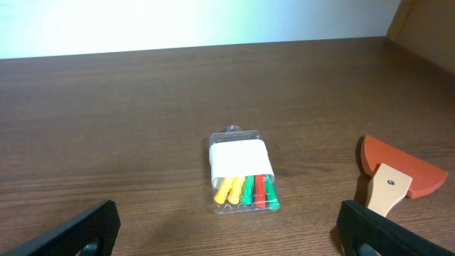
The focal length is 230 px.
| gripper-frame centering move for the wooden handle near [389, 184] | right by 184 millimeters, down by 95 millimeters |
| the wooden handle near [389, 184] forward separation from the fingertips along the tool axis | 138 millimeters |
